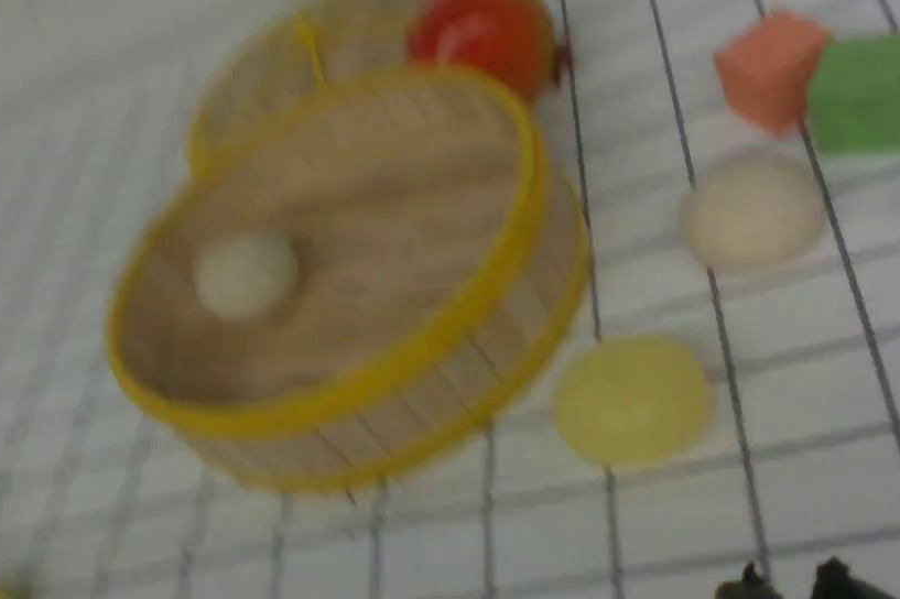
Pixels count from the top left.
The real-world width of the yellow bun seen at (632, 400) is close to 5.7 centimetres.
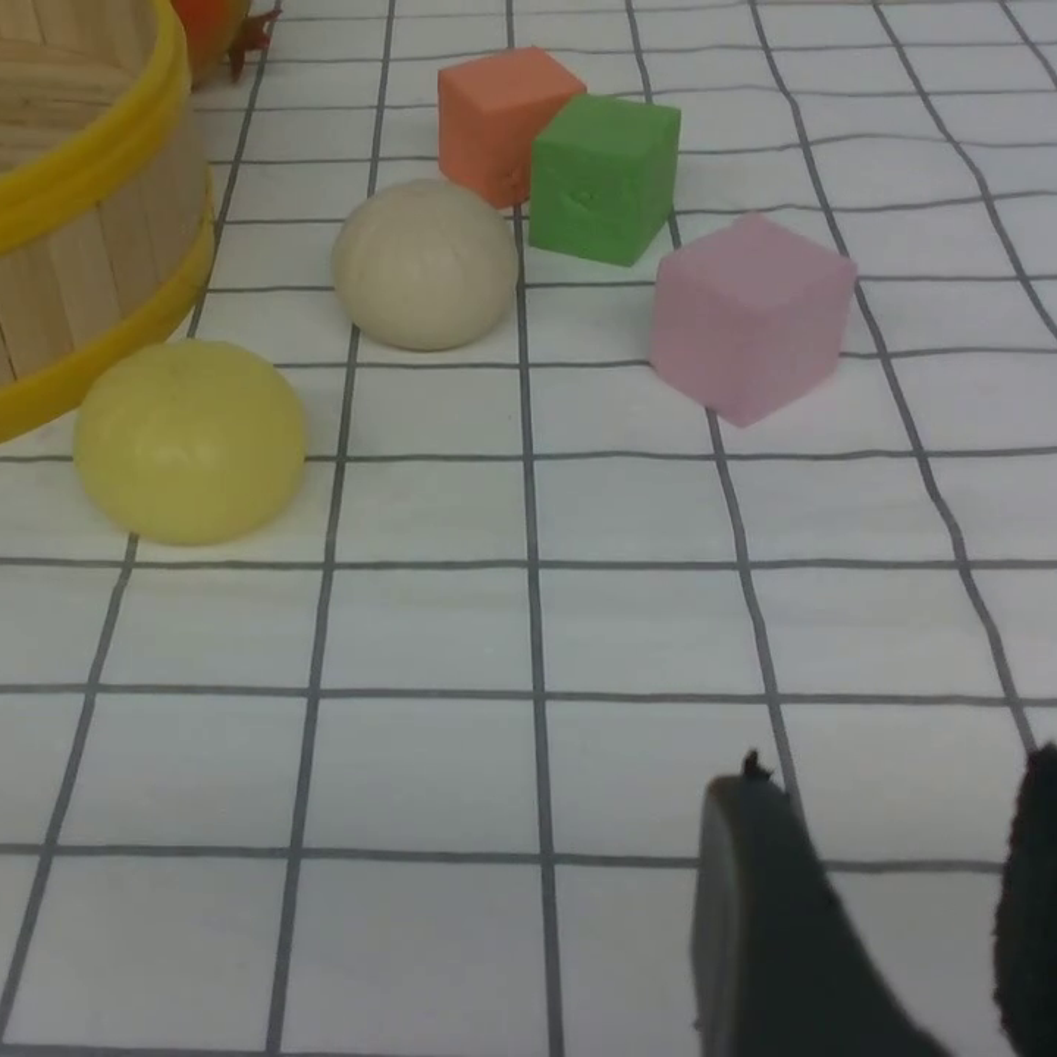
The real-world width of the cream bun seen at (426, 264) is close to 5.1 centimetres.
